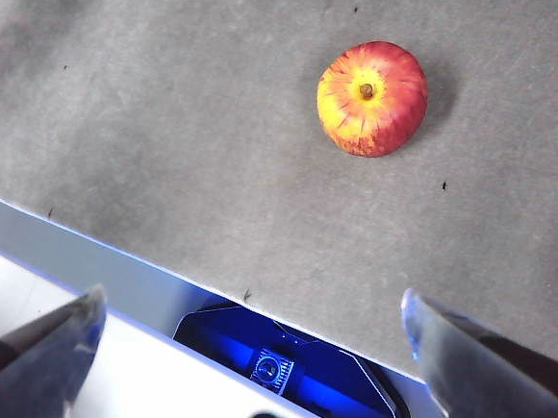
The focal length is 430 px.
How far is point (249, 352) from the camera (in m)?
0.970
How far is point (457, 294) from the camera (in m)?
0.282
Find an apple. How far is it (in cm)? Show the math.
Pixel: (372, 89)
Edges: (335, 60), (411, 136)
Apparent size = √((411 − 335)² + (136 − 60)²) = 107 px
Real size ≈ 6.8 cm
Distance from the camera = focal length × real size ÷ apparent size = 430 × 6.8 ÷ 107 = 27.3 cm
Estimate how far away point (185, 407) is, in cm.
32.4
